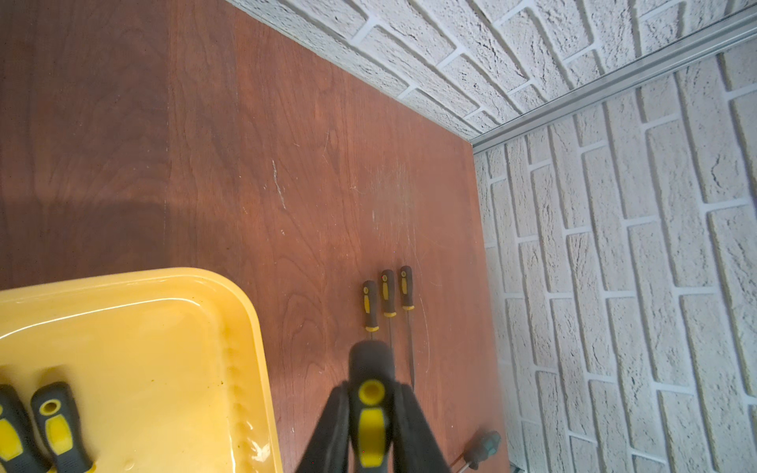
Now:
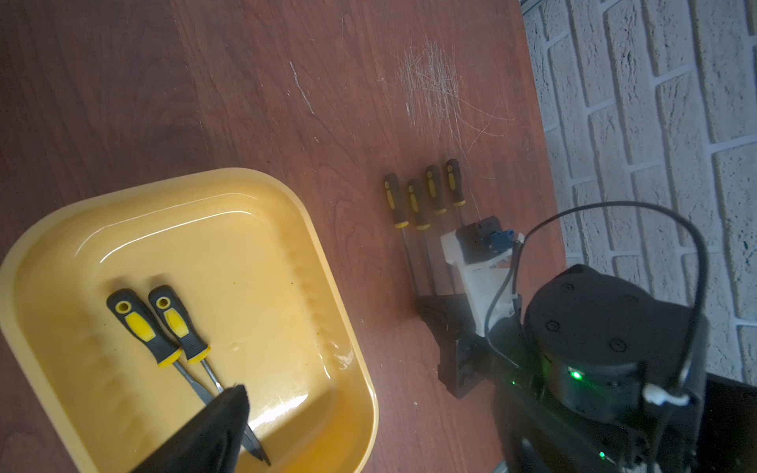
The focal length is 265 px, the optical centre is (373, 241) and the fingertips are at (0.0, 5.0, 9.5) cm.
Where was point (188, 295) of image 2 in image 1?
[86, 394]
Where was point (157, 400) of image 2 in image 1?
out of view
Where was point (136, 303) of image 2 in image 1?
[11, 407]
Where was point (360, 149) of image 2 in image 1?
[323, 246]
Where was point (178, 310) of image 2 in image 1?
[67, 416]
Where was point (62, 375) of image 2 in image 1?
out of view
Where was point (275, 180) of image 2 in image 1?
[225, 279]
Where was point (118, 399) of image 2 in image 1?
out of view
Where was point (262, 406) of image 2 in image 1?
out of view
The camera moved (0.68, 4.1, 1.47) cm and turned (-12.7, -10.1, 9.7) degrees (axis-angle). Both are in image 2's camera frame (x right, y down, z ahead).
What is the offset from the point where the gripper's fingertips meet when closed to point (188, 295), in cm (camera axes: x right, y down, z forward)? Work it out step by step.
Match in image 1: (86, 394)
Lens distortion: small
With the camera's turn undone = (86, 394) rotated by (12.7, 10.1, -9.7) degrees = (210, 340)
Shift in y = 340 - 295 = 45 px
Pixels from centre = 340 - 241 = 99 px
Depth = (focal length × move down - pixels from centre × move ahead) / shift = (265 × 4.1 - 99 × 1.47) / 45 = (1086.5 - 145.53) / 45 = 940.97 / 45 = 20.9 cm
Right of the camera ≈ -14.6 cm
Down from the camera ≈ 4.0 cm
From the fingertips = (right, down, depth) - fingertips = (-14.6, 4.0, 20.9) - (0.0, 5.0, 9.5) = (-14.6, -1.0, 11.4) cm
Between the fingers? no
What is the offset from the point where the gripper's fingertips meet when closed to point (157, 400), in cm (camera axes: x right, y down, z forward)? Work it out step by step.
Match in image 1: out of view, so can't triangulate
Depth by eye ≈ 20.5 cm
Right of the camera ≈ -16.8 cm
Down from the camera ≈ 11.5 cm
From the fingertips = (right, down, depth) - fingertips = (-16.8, 11.5, 20.5) - (0.0, 5.0, 9.5) = (-16.8, 6.5, 11.0) cm
Between the fingers? no
